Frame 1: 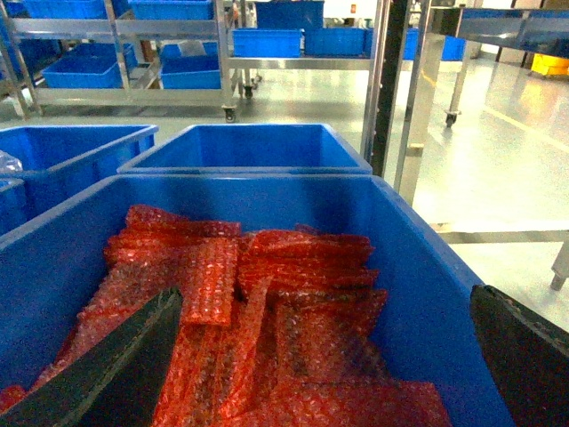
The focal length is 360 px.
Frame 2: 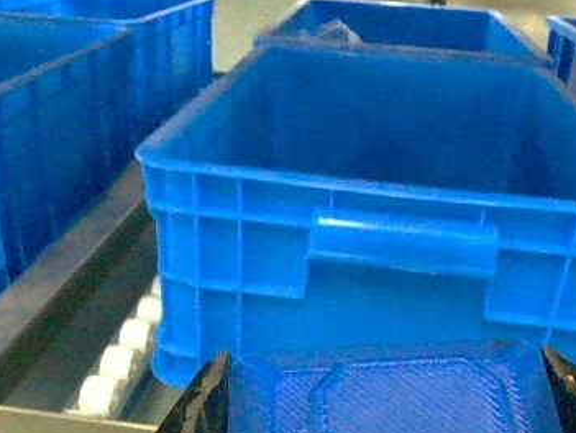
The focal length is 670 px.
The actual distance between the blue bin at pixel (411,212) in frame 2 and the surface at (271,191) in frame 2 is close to 7.7 cm.
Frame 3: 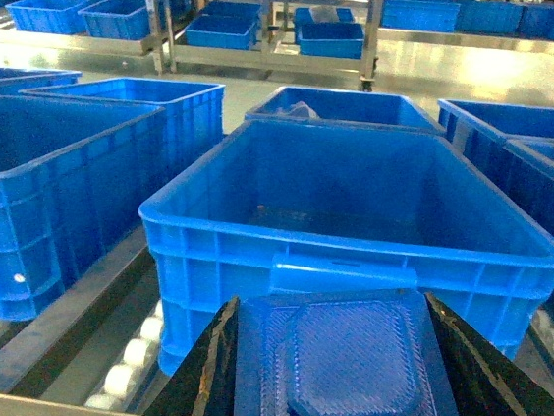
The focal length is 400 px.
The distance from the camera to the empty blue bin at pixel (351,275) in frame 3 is 26.4 cm.
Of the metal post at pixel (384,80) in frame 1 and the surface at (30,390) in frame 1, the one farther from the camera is the metal post at pixel (384,80) in frame 1.
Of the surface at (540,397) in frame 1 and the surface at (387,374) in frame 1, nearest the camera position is the surface at (540,397) in frame 1.
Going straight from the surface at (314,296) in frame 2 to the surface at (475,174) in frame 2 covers 43.8 cm.
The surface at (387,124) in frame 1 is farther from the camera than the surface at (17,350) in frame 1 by 46.4 cm.
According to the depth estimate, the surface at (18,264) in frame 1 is 27.4 cm from the camera.
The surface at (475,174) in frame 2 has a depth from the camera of 76.7 cm.
